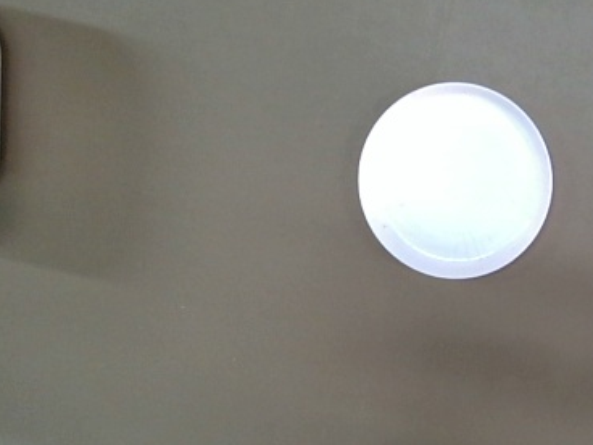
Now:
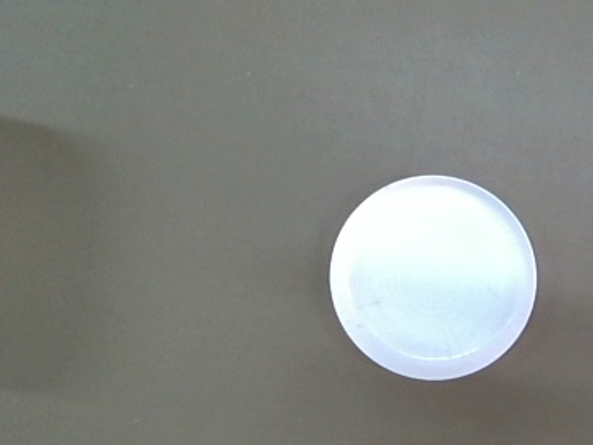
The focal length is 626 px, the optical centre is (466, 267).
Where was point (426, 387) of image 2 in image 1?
[444, 286]
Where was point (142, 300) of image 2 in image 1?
[188, 195]
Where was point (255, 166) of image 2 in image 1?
[291, 71]
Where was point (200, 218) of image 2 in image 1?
[240, 119]
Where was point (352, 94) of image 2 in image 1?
[383, 2]
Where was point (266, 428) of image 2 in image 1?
[297, 318]
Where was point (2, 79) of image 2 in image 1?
out of view
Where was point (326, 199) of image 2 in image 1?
[356, 103]
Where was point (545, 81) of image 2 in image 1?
out of view
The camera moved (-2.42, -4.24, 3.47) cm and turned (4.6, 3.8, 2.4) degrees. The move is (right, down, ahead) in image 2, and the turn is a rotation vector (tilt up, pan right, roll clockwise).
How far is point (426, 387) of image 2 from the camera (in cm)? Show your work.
Same point in image 1: (444, 286)
Lens distortion: small
With the camera's turn undone = (444, 286) rotated by (-4.6, -3.8, -2.4) degrees = (404, 339)
Parallax in y = 339 - 387 = -48 px
Pixels from centre = 339 - 267 = 72 px
Depth = (focal length · move down - pixels from centre · move ahead) / parallax = (626 · (-4.24) - 72 · 3.47) / (-48) = (-2654.24 - 249.84) / (-48) = -2904.08 / (-48) = 60.5 cm
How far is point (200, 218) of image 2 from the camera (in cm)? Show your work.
Same point in image 1: (240, 119)
Lens distortion: small
With the camera's turn undone = (240, 119) rotated by (-4.6, -3.8, -2.4) degrees = (191, 178)
Parallax in y = 178 - 218 = -40 px
Pixels from centre = 178 - 267 = -89 px
Depth = (focal length · move down - pixels from centre · move ahead) / parallax = (626 · (-4.24) - (-89) · 3.47) / (-40) = (-2654.24 - (-308.83)) / (-40) = -2345.41 / (-40) = 58.6 cm
